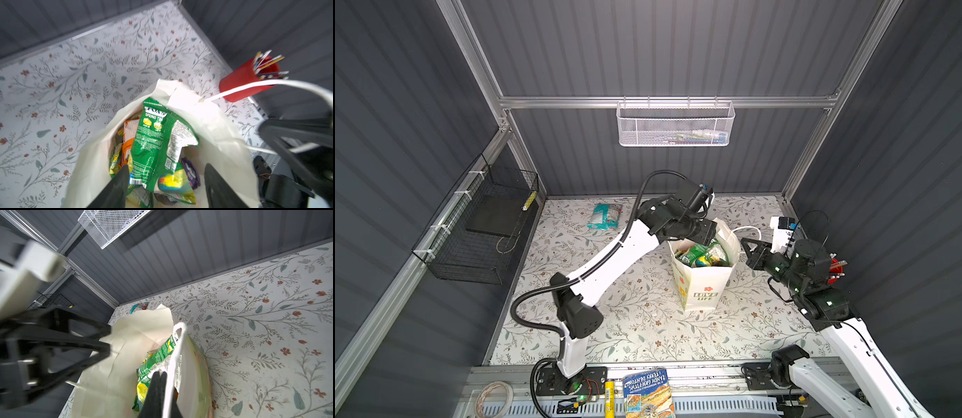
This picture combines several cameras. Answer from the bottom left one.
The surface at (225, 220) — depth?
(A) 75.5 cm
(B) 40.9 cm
(B)
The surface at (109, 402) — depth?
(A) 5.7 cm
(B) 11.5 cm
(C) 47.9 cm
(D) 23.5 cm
(D)
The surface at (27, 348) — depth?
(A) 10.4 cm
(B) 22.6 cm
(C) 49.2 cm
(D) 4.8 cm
(A)
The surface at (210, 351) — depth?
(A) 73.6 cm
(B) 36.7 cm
(B)
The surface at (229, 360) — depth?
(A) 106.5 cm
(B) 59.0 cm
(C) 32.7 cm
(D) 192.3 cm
(C)
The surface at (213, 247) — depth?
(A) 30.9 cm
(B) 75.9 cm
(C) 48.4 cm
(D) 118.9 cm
(C)
